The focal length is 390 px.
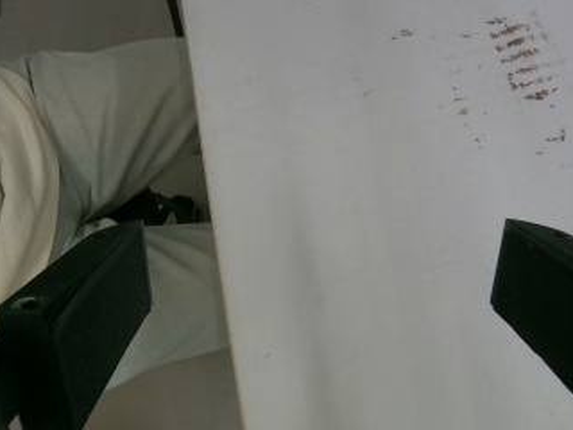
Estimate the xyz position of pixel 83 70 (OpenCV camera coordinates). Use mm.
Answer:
(-227, -161, 429)

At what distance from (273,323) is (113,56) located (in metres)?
0.37

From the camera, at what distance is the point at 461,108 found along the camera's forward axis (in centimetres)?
27.2

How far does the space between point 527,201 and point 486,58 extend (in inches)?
4.29

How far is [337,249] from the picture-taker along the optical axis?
0.25 metres

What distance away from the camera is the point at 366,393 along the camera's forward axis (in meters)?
0.23

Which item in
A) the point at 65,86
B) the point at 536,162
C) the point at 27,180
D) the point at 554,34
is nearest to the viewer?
the point at 536,162

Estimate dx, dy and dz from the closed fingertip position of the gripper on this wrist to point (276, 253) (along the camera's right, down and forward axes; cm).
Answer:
(-1.5, 1.9, 14.0)

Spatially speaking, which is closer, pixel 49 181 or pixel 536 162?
pixel 536 162

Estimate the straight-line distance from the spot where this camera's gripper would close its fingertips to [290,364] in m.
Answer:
0.15

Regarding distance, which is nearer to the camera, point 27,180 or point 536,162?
point 536,162

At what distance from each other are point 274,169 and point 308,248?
59 mm

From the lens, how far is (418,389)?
229mm

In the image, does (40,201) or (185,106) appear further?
(185,106)

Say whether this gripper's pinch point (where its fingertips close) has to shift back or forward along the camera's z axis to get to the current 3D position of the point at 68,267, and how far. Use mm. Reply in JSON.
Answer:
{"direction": "back", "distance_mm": 42}

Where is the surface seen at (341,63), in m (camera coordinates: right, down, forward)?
(0.040, -0.111, 0.285)

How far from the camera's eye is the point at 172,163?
1.604 feet

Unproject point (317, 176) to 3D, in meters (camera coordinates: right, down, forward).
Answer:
(0.021, -0.026, 0.264)

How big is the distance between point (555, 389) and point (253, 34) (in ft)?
1.01

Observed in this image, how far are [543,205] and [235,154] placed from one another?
207 mm

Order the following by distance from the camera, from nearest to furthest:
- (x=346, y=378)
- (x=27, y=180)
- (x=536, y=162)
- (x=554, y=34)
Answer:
(x=346, y=378)
(x=536, y=162)
(x=554, y=34)
(x=27, y=180)

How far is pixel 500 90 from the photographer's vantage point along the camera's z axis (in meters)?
0.27

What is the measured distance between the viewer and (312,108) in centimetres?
27.7

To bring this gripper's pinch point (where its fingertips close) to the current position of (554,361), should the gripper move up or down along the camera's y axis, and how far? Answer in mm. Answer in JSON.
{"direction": "down", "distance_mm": 24}

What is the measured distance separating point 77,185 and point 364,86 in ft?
1.08

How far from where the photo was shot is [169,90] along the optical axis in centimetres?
43.8

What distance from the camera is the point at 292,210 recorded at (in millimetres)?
259
